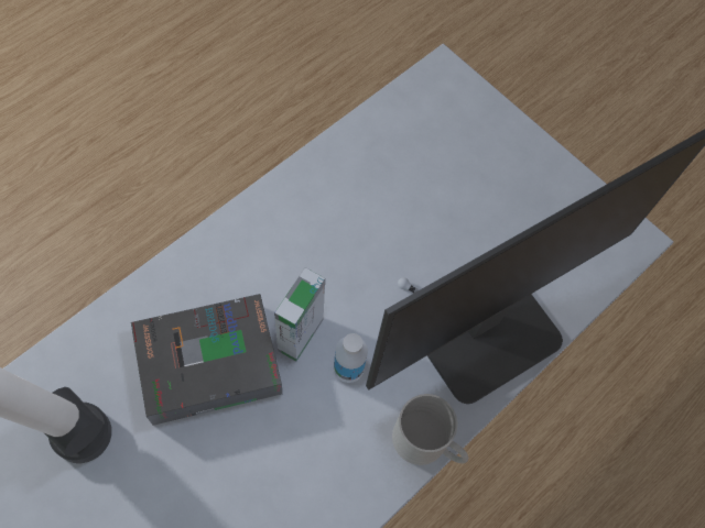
**Question:** What's the z-distance of the monitor @ 513,281 from the camera? Give it in cm. Leave out the unit.
**Answer:** 111

**Question:** how far the surface at 563,372 from the monitor @ 513,281
Give it in cm. Leave out the unit.
**Answer:** 102

**Question:** From the camera, how far is the bottle @ 350,358? Give it in cm. Leave out the unit.
**Answer:** 124

**Question:** What is the distance between the surface at 225,310 and the box @ 205,359, measured point to point? Give it in cm. Leave out the unit.
**Answer:** 9

**Question:** From this vantage point, how far off is the box @ 205,359? Give it in cm. Leave out the unit.
**Answer:** 127

**Question:** Which is the closer of the two, the surface at 563,372 or the surface at 478,356?
**Answer:** surface at 478,356

**Question:** Find the real distance, not the image one, between the surface at 272,395 and the bottle @ 350,358. Give it in cm. Leave out the unit.
**Answer:** 16

**Question:** How far from the camera would you say the surface at 225,310 is? Give it in cm. Leave out the unit.
**Answer:** 131

